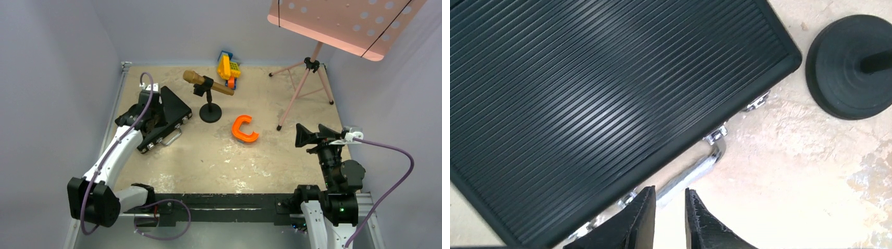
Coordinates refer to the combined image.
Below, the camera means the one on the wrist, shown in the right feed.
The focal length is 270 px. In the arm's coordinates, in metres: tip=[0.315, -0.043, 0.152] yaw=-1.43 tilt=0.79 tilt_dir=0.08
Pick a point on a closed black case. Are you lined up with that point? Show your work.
Closed black case: pixel (583, 94)
Where the gripper would land if lowered vertically: (666, 163)
Offset right in the image ≈ -0.068 m
Offset up in the image ≈ 0.062 m
Image right, in the arm's axes = (cos(yaw), sin(yaw)) = (cos(-1.43), sin(-1.43)) = (0.140, -0.990)
Image up, in the arm's axes = (-sin(yaw), cos(yaw)) = (0.990, 0.140)
Move = offset right × image right + offset up × image up = -0.068 × (0.140, -0.990) + 0.062 × (0.990, 0.140) = (0.052, 0.076) m
Target = tip + move = (0.315, -0.043) + (0.052, 0.076) = (0.367, 0.033) m
Distance to move = √(0.052² + 0.076²) = 0.092 m
Lined up (within 0.02 m)? 0.092 ≥ 0.02, so no
